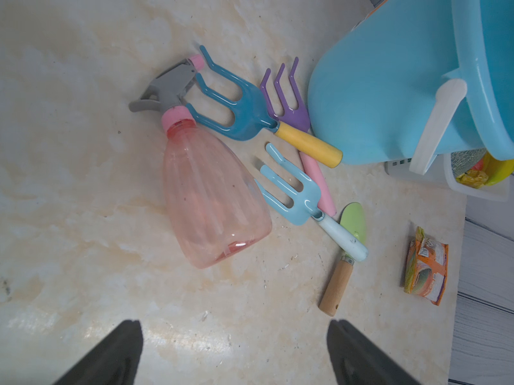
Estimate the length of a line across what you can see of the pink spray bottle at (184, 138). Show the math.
Actual size ≈ 17.1 cm
Opposite edges: (158, 76), (235, 253)
Size in the image = sqrt((235 - 158)^2 + (253 - 76)^2) = 193 px
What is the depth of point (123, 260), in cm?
20.2
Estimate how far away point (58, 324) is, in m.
0.177
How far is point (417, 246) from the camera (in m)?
0.442
